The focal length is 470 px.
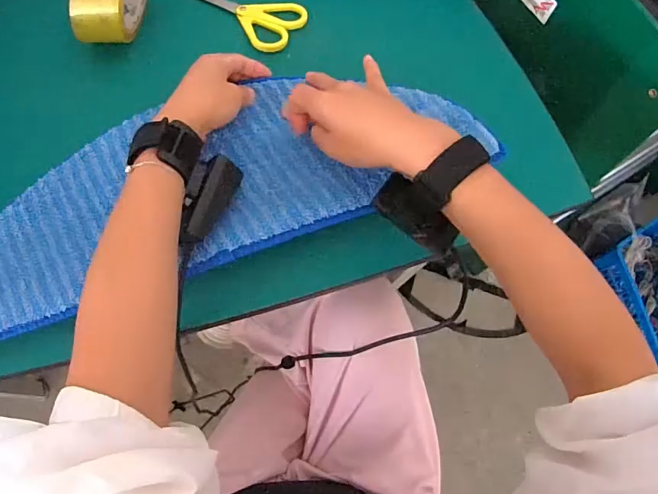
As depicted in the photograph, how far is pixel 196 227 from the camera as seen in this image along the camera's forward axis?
1.109ft

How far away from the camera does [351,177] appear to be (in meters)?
0.387

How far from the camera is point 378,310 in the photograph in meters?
0.494

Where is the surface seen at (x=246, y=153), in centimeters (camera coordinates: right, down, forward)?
(-7.0, -8.0, 39.1)

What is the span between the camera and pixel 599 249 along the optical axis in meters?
1.146

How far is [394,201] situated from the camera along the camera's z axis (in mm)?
346

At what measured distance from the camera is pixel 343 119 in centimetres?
33.4

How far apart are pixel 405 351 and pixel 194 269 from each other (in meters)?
0.246

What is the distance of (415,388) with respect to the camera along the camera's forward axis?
0.487 meters

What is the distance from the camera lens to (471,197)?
0.296 m

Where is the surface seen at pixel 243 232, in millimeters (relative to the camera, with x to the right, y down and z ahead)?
(-66, -11, 359)

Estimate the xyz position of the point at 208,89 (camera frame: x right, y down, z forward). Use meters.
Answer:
(-0.094, -0.125, 0.347)

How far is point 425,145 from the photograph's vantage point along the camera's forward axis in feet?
1.003
